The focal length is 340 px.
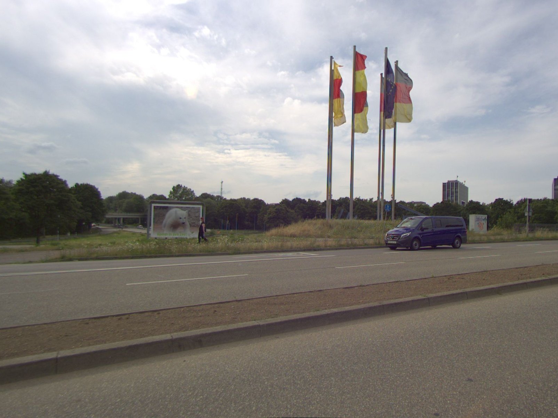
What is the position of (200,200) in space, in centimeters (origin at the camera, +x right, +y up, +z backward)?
(-1252, 139, -5663)

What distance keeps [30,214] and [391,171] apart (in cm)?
5974

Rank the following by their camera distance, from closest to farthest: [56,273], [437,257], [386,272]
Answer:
[386,272], [56,273], [437,257]

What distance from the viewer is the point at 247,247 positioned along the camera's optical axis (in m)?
18.1

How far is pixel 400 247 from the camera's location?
18162mm

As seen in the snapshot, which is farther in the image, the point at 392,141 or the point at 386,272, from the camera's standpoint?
the point at 392,141

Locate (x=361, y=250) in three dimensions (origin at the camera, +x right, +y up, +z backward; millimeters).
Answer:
(4040, -1935, -16394)

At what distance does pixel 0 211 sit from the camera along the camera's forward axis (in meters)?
53.8

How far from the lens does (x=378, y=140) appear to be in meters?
43.7

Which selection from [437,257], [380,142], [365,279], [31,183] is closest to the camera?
[365,279]

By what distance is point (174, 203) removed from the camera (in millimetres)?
55624

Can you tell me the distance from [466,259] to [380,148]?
27.1 metres

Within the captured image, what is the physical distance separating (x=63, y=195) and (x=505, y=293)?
7072cm

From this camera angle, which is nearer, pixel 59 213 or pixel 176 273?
pixel 176 273

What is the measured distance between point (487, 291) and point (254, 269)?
6173 mm

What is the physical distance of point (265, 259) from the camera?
13011 millimetres

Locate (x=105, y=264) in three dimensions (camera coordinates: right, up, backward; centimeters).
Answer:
(-595, -184, -1227)

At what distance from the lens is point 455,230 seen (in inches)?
769

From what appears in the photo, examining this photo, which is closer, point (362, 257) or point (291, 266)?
point (291, 266)

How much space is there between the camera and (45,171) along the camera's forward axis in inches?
2502

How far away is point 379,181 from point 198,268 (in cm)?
3047

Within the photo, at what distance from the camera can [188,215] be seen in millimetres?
56096

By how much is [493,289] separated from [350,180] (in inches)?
1235
